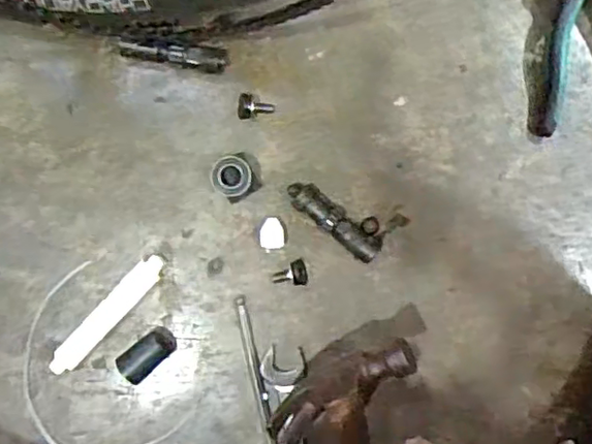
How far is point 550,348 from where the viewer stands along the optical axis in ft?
1.72

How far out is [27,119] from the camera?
53.9 cm

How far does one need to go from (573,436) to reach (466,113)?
0.878 feet

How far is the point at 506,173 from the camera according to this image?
530 millimetres

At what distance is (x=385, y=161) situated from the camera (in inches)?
20.99

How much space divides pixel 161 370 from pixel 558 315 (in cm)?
32.1

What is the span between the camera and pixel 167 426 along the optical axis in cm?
51.8

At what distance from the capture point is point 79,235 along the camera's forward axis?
530 mm

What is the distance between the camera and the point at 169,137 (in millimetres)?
540

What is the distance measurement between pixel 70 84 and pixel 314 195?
8.71 inches

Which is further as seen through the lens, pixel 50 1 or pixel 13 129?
pixel 13 129

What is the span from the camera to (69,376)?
20.51 inches

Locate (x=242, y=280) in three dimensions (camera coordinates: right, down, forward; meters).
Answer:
(-0.043, 0.047, 0.527)

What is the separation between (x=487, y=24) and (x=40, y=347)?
0.45 m

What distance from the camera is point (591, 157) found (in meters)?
0.53

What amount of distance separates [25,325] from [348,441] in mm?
290

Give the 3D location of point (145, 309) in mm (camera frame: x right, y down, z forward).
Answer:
(-120, 70, 521)

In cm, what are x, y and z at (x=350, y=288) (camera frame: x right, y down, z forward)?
(4.4, 5.4, 52.6)

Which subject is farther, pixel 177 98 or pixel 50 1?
pixel 177 98

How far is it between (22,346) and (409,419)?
1.043ft
